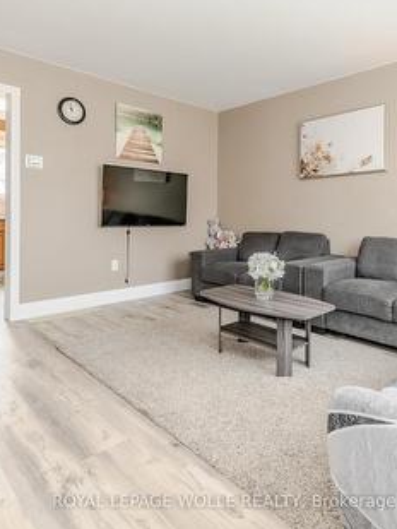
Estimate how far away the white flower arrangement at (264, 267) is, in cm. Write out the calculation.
Opposite edges: (247, 266), (285, 266)
Actual size ≈ 26.8 cm
Apparent size = 285 - 247 = 38 px
Focal length ≈ 370 px
Distance from the camera = focal length × actual size / apparent size = 370 × 26.8 / 38 = 260.9 cm
